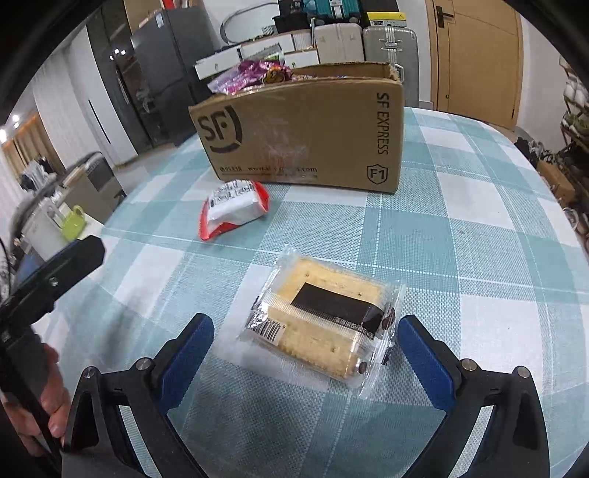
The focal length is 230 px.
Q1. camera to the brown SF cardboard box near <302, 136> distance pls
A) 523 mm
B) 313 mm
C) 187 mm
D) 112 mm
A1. C

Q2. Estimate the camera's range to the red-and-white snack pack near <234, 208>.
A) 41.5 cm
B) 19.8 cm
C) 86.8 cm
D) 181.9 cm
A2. B

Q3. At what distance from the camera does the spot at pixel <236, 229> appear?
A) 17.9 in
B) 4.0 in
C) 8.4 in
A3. C

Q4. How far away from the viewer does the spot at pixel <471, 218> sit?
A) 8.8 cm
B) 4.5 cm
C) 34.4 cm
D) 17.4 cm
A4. D

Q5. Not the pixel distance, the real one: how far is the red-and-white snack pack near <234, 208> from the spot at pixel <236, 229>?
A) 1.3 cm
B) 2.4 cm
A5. B

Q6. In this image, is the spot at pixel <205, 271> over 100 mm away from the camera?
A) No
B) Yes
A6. B

